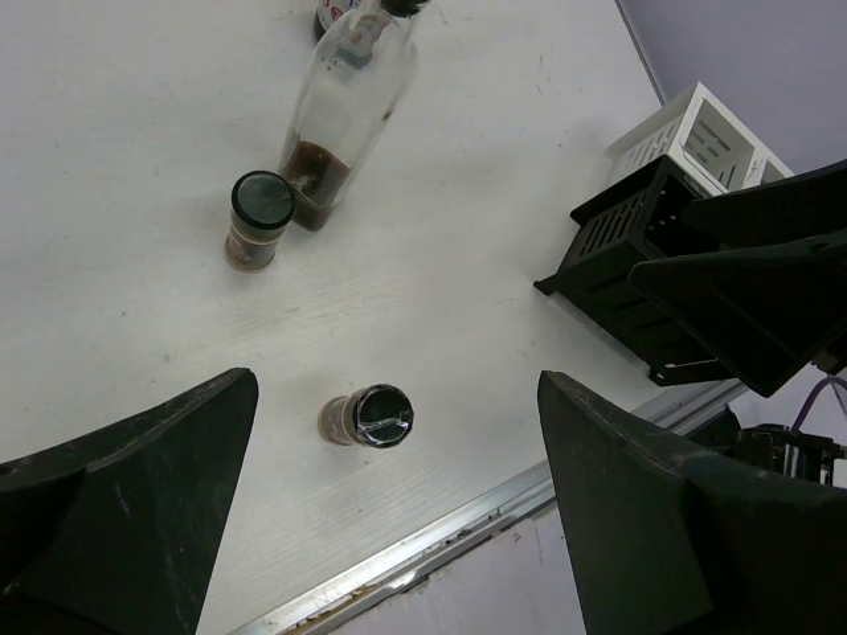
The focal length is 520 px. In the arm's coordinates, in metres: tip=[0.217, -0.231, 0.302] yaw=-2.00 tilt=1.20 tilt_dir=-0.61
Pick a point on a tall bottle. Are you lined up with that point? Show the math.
Tall bottle: at (363, 65)
Where the gripper would land if lowered straight down: (257, 434)
Offset right in the picture ≈ 0.012 m
Offset up in the picture ≈ 0.179 m
Picture right, in the arm's axes = (cos(yaw), sin(yaw)) = (cos(-2.00), sin(-2.00)) = (-0.416, -0.909)
Picture up, in the arm's axes = (-sin(yaw), cos(yaw)) = (0.909, -0.416)
Move = offset right * picture right + offset up * picture up = 0.012 * (-0.416, -0.909) + 0.179 * (0.909, -0.416) = (0.158, -0.085) m
Target = tip + move = (0.217, -0.231) + (0.158, -0.085) = (0.375, -0.316) m
Length of the move = sqrt(0.158^2 + (-0.085)^2) = 0.179 m
Lined up (within 0.02 m)? 0.179 >= 0.02, so no
